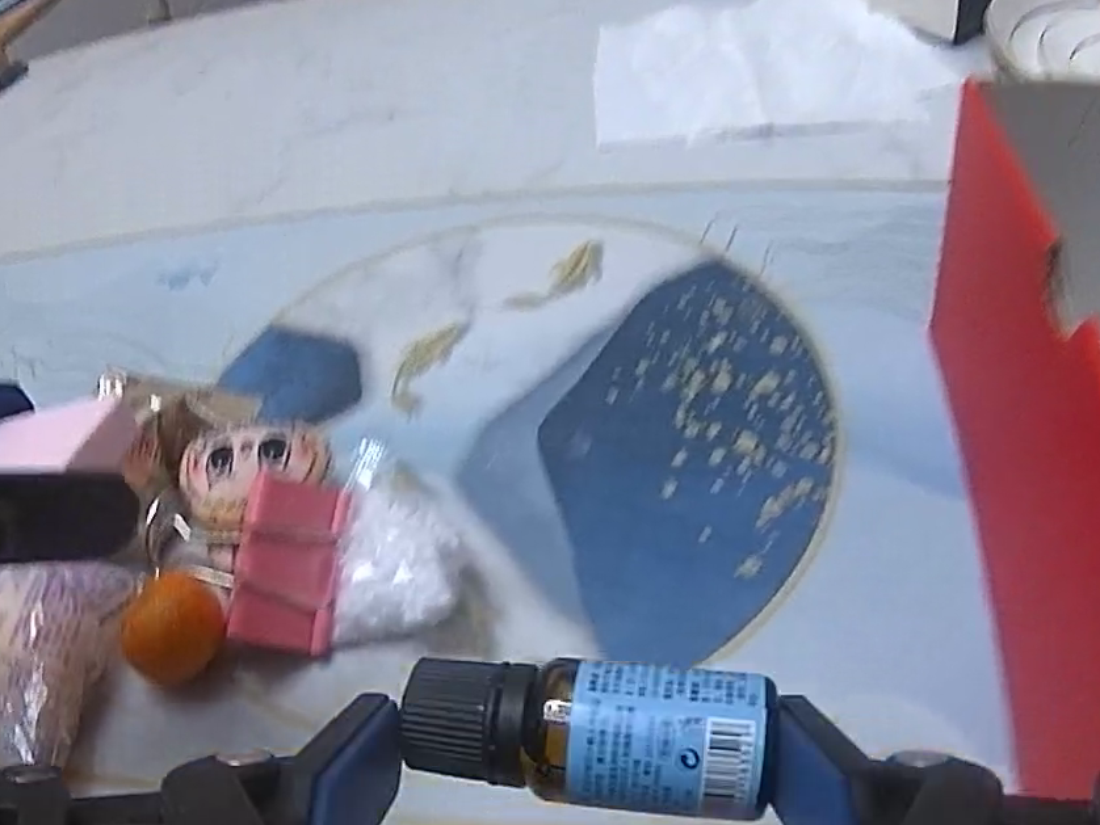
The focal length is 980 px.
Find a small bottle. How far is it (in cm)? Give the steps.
Location: (618, 736)
Edge pixels: (580, 804), (592, 662)
Span in the image = √((592 - 580)² + (804 - 662)²) = 143 px
True span ≈ 2.2 cm
Depth = focal length · true span / span in the image = 980 · 2.2 / 143 = 15.1 cm
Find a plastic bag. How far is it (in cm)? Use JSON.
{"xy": [5, 677], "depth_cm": 25.8}
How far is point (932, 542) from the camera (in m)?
0.293
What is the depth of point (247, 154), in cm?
51.3
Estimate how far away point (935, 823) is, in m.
0.086
